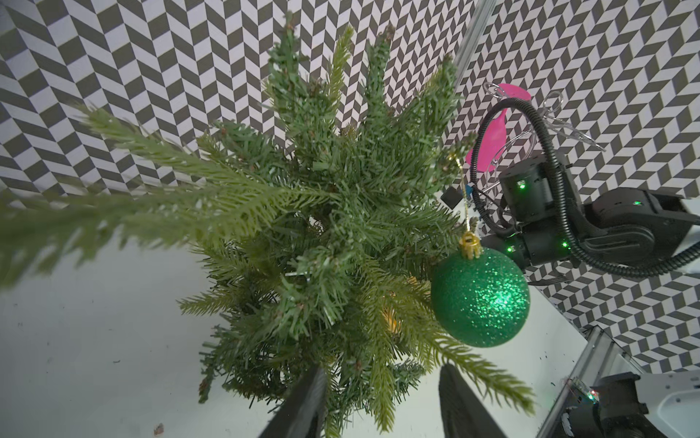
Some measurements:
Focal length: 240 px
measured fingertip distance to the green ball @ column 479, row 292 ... 7.9 centimeters
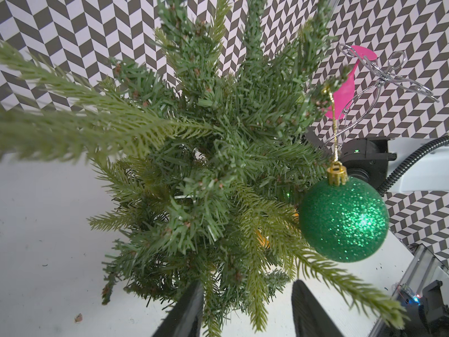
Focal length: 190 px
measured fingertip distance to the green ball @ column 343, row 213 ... 8.1 centimeters
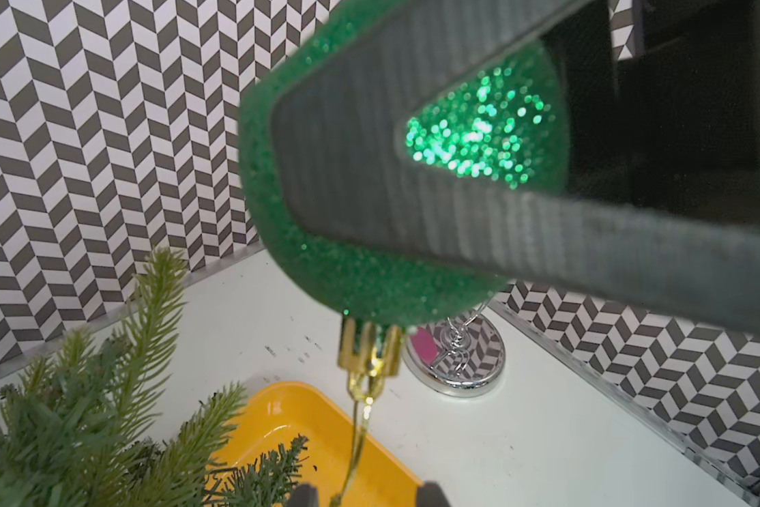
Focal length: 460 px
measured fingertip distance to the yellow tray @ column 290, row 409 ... 44.3 centimeters
